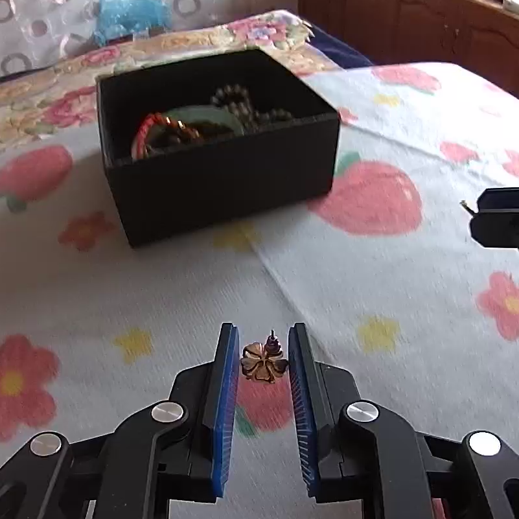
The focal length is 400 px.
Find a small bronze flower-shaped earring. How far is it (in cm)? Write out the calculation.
Pixel: (264, 361)
Edge pixels: (252, 343), (274, 382)
Size in pixels = sqrt((274 - 252)^2 + (382 - 343)^2) = 45 px
Actual size: about 1.5 cm
Distance from the camera = focal length * actual size / size in pixels = 400 * 1.5 / 45 = 13.3 cm
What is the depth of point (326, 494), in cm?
6.3
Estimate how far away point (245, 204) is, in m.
0.23
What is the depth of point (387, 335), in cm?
17.7
